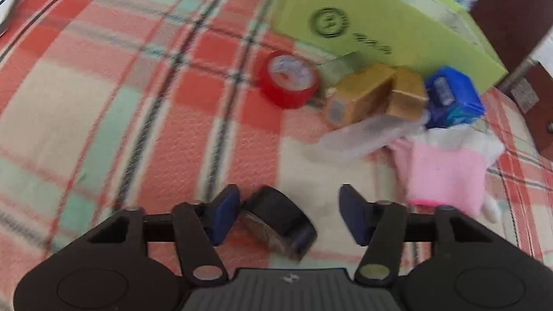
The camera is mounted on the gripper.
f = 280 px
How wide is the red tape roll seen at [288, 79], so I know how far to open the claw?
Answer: About 47 mm
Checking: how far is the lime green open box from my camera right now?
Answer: About 239 mm
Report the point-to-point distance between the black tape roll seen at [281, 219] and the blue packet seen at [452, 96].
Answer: About 215 mm
